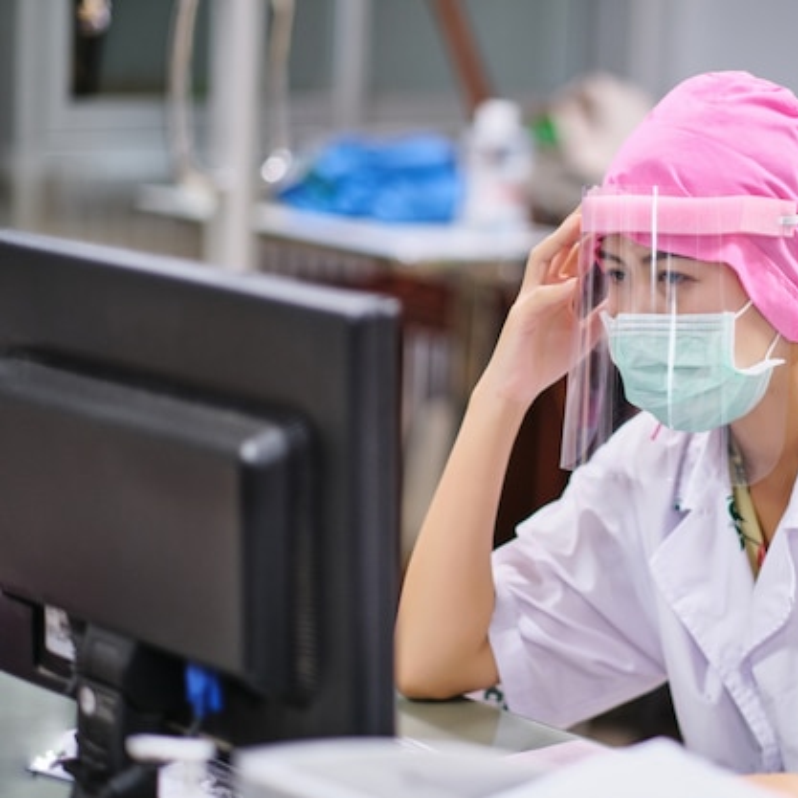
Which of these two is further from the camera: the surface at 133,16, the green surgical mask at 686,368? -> the surface at 133,16
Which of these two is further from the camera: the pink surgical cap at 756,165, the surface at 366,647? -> the pink surgical cap at 756,165
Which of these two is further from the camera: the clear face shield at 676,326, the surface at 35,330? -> the clear face shield at 676,326
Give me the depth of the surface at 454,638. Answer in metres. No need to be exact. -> about 1.94m
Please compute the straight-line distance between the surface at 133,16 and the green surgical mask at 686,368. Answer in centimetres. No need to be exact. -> about 214cm
